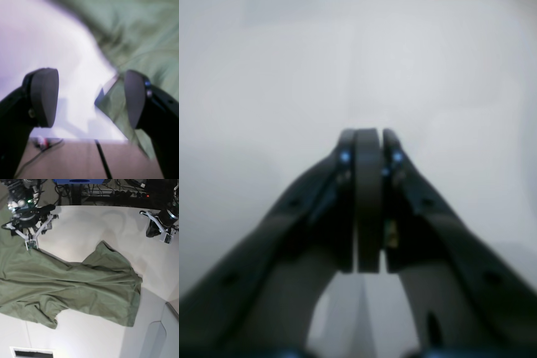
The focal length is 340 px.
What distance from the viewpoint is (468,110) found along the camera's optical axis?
6.43 inches

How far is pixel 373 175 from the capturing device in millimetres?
97

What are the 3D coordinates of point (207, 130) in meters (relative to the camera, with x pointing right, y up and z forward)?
(-0.071, 0.023, 0.160)

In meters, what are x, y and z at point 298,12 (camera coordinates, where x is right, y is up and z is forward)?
(-0.029, 0.080, 0.159)

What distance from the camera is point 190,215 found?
159mm

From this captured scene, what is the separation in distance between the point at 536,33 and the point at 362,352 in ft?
0.581

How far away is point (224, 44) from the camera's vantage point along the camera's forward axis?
159mm

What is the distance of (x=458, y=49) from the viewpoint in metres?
0.161

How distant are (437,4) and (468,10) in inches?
0.62

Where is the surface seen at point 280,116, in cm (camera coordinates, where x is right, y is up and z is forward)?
(-3.7, 3.0, 16.0)

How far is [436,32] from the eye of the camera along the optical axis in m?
0.160

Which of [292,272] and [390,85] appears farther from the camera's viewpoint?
[390,85]

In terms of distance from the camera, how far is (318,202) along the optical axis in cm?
8.7

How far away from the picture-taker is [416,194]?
0.088 m

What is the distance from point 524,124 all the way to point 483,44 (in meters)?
0.044

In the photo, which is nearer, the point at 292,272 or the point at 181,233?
the point at 292,272

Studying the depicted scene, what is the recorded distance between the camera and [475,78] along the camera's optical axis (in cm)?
16.2

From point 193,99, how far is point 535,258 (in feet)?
0.600

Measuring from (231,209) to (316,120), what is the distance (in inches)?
2.28

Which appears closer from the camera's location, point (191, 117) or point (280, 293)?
point (280, 293)

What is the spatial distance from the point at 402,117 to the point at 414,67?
0.025 meters
